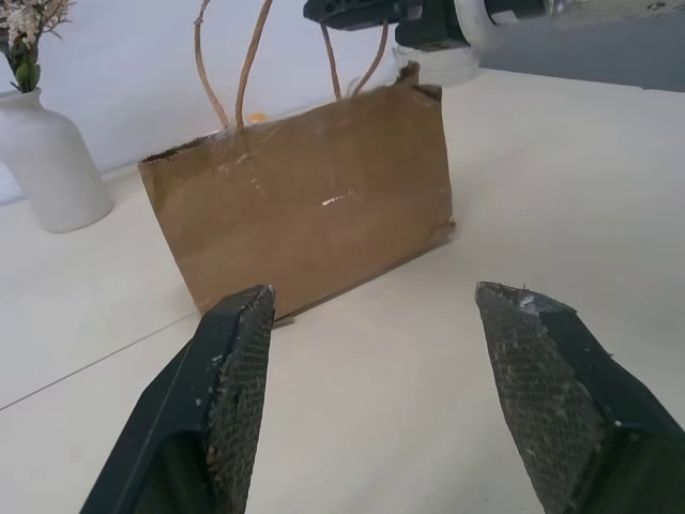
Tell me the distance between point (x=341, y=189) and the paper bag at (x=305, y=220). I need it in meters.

Approx. 0.033 m.

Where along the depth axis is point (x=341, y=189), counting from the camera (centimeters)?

Approx. 29.0 cm.

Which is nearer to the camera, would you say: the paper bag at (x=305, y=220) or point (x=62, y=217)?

The paper bag at (x=305, y=220).

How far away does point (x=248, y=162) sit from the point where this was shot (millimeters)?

Approx. 269 mm.

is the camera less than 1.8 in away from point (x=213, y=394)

Nope.

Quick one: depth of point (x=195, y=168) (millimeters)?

Approx. 261 mm.

